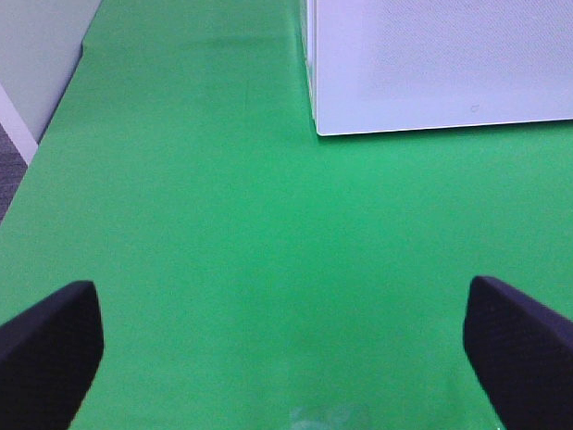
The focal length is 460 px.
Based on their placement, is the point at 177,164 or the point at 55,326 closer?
the point at 55,326

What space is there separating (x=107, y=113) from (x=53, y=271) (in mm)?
250

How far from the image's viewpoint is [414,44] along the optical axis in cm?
45.0

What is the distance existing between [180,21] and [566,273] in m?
0.668

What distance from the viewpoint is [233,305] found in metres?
0.408

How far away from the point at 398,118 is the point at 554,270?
0.220 metres

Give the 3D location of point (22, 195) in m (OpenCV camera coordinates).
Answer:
(-0.296, -0.023, 0.516)

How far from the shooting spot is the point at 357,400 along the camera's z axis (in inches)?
13.78

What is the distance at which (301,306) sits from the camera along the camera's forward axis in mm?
403

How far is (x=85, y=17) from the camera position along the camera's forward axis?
763 mm

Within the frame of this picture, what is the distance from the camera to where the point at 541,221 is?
446 millimetres

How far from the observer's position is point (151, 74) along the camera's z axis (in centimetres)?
66.1

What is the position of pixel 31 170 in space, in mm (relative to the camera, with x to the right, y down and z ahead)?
(-300, -52, 541)

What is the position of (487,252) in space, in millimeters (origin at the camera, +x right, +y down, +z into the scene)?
(185, 34, 426)

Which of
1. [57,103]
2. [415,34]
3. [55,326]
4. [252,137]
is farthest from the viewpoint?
[57,103]

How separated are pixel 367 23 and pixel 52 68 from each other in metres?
0.459

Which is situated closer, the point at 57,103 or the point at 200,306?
the point at 200,306

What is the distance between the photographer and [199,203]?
1.611 feet

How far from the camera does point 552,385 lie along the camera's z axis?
0.090 meters

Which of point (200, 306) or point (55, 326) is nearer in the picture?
point (55, 326)

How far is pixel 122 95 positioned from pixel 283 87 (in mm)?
224

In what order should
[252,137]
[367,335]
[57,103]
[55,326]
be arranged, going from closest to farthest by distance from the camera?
[55,326]
[367,335]
[252,137]
[57,103]

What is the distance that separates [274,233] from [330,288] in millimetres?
83
